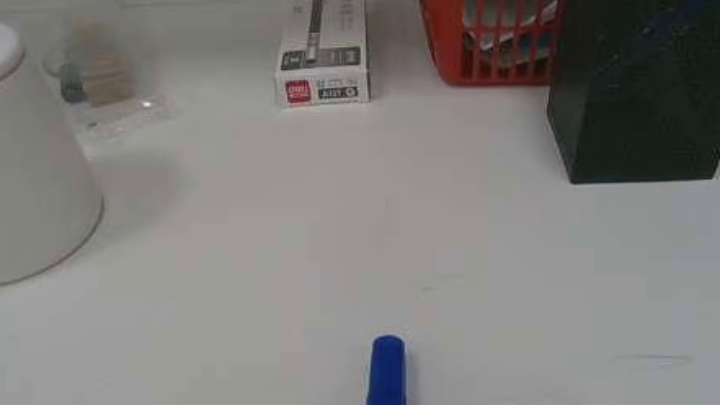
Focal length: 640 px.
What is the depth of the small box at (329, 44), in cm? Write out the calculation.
True span ~ 5.6 cm
Edge pixels: (279, 47), (366, 43)
Apparent span = sqrt((366 - 279)**2 + (47 - 43)**2) = 87 px
Distance from the camera = focal length * true span / apparent span = 640 * 5.6 / 87 = 41.2 cm
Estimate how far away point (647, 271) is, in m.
0.278
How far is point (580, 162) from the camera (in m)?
0.315
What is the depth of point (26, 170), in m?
0.283
